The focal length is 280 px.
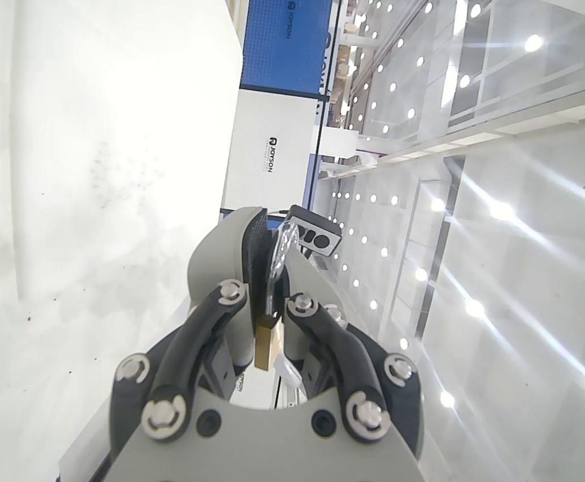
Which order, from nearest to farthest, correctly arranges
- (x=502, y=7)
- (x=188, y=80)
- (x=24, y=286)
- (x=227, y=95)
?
(x=24, y=286) → (x=188, y=80) → (x=227, y=95) → (x=502, y=7)

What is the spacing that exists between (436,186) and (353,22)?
11.401 ft

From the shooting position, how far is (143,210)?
12.51 inches

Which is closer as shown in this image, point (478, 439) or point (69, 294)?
point (69, 294)

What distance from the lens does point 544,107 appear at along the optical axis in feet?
12.033

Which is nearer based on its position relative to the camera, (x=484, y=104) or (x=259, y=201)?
(x=259, y=201)

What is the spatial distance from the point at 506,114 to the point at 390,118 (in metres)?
2.251

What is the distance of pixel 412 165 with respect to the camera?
5769 millimetres

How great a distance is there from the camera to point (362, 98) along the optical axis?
620.7 cm

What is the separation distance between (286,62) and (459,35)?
3.321 metres

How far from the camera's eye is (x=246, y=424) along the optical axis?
0.199ft

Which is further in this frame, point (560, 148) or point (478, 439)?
point (478, 439)

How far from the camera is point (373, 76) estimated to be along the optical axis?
6081 millimetres

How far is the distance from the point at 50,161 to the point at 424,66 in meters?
6.383

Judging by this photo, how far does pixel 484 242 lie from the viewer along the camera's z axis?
471.7cm

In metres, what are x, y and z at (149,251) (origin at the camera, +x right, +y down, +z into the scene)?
(-0.197, 0.015, 0.363)

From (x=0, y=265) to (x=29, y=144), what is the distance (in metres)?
0.078

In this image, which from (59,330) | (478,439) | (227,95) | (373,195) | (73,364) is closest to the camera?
(59,330)

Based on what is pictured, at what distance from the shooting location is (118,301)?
30.8 cm

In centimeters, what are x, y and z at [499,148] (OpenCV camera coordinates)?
(334.6, -148.6, 445.3)

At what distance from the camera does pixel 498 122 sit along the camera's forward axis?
415.4 centimetres

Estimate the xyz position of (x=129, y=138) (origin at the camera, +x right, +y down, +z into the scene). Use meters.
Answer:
(-0.164, -0.103, 0.258)

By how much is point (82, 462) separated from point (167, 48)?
2275 mm
